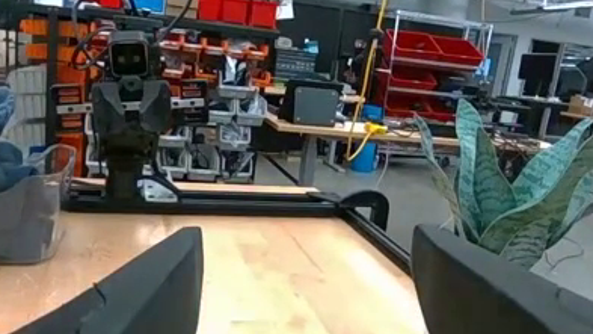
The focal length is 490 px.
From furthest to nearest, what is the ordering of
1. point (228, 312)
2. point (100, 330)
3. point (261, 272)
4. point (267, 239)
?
1. point (267, 239)
2. point (261, 272)
3. point (228, 312)
4. point (100, 330)

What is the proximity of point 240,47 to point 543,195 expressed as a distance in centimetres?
208.4

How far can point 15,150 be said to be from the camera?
1.678 feet

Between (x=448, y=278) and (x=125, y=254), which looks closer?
(x=448, y=278)

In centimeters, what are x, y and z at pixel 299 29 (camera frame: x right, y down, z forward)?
(1.7, -133.7, 473.5)

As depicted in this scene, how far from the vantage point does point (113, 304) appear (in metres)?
0.067

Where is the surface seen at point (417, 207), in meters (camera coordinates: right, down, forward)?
(0.938, 0.321, 3.920)

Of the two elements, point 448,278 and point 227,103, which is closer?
point 448,278

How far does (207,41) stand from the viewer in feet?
7.510

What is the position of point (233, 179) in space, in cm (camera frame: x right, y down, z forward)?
(-32.6, 6.1, 244.0)

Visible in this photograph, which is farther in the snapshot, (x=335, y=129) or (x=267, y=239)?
(x=335, y=129)

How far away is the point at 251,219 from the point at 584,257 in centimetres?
324.3

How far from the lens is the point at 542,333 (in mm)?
65

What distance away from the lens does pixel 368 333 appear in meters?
0.495

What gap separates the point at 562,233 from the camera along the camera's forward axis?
38.7cm

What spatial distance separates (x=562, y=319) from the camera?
66 millimetres

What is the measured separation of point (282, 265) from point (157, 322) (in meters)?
0.566

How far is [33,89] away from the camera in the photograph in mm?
2525

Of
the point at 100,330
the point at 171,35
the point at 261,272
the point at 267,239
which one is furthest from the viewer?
the point at 171,35

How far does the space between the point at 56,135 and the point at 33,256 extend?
2.272 metres

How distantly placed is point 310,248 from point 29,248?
0.362 meters

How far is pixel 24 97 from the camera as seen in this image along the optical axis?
254.9 centimetres

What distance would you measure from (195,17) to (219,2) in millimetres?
134
